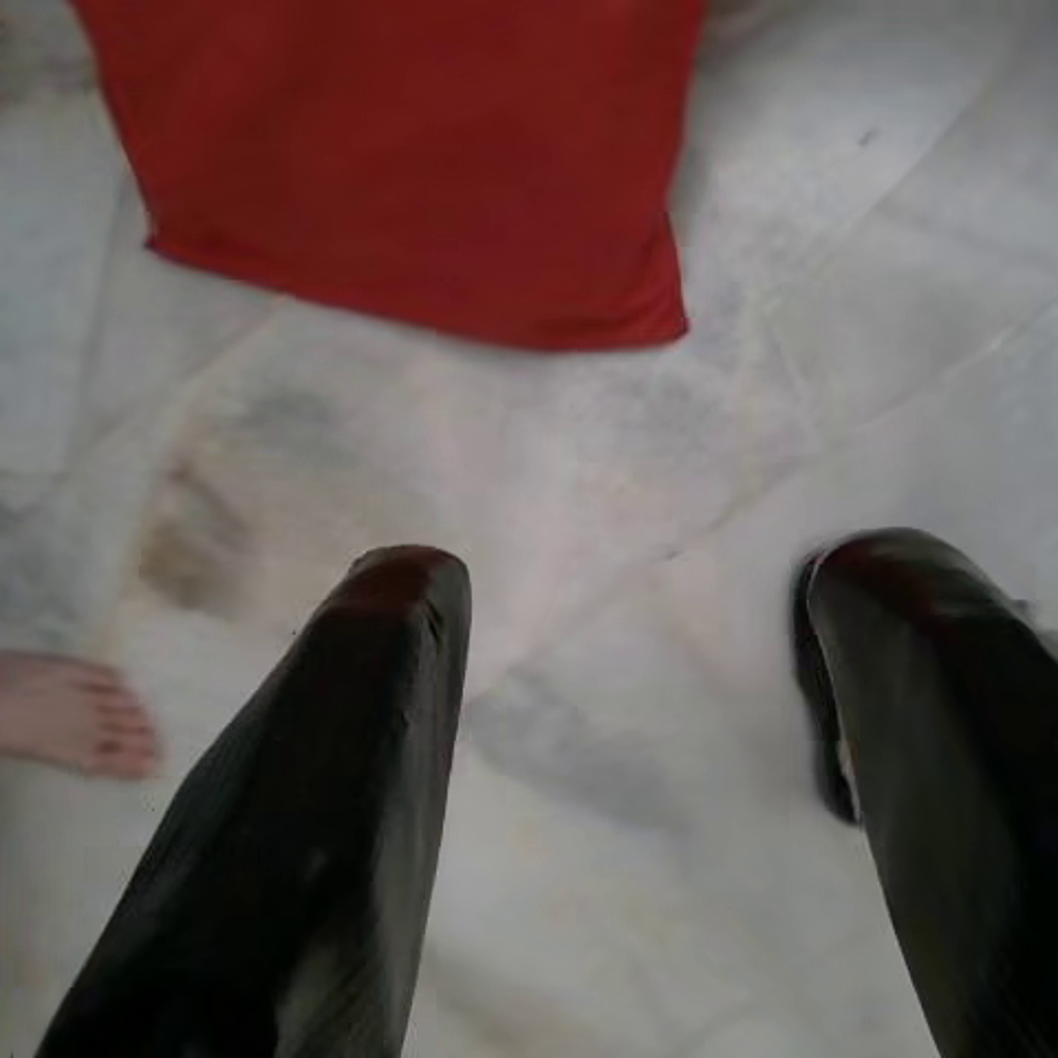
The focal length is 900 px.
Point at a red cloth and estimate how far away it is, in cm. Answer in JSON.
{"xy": [437, 164], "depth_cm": 48.7}
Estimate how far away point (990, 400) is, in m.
0.615
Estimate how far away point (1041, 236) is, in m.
0.604
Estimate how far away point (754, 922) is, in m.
0.660
